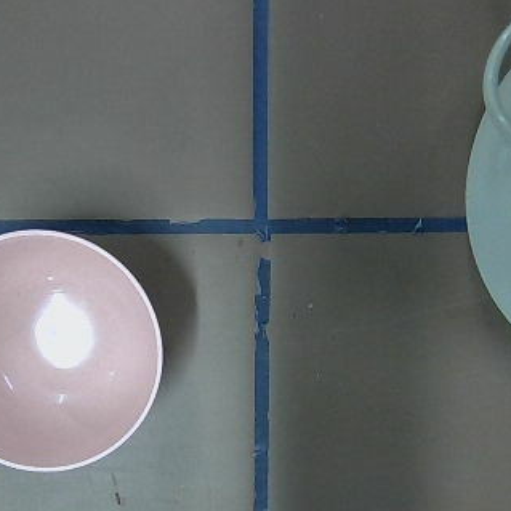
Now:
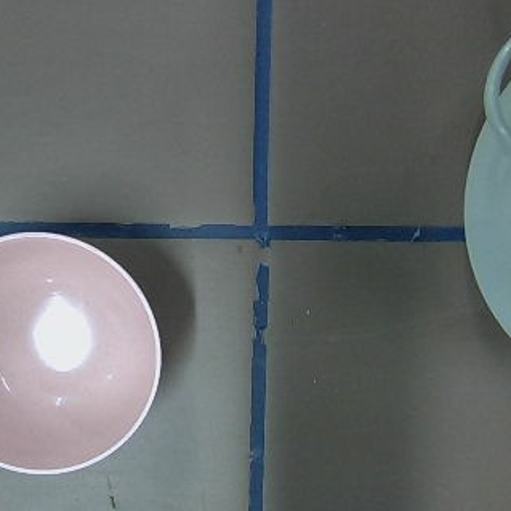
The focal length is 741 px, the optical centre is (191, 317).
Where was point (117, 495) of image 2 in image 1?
[122, 492]
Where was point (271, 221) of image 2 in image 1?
[271, 215]
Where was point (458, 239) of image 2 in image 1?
[461, 229]
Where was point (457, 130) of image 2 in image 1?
[457, 119]
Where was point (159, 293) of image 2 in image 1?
[160, 290]
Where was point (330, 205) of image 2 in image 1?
[331, 198]
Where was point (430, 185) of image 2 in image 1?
[431, 175]
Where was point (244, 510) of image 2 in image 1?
[249, 505]
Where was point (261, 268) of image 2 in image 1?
[263, 262]
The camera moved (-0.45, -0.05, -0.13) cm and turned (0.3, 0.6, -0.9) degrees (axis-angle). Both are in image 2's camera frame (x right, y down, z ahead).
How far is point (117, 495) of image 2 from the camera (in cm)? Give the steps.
Same point in image 1: (122, 492)
Lens distortion: small
Corrected for the turn = (122, 492) rotated by (-0.3, -0.6, 0.9) degrees = (111, 495)
Parallax in x = 111 − 117 = -6 px, too small to triangulate
Estimated depth ≈ 53.2 cm
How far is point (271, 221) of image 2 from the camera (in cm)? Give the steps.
Same point in image 1: (271, 215)
Lens distortion: small
Corrected for the turn = (271, 215) rotated by (-0.3, -0.6, 0.9) degrees = (265, 220)
Parallax in x = 265 − 271 = -6 px, too small to triangulate
Estimated depth ≈ 50.4 cm
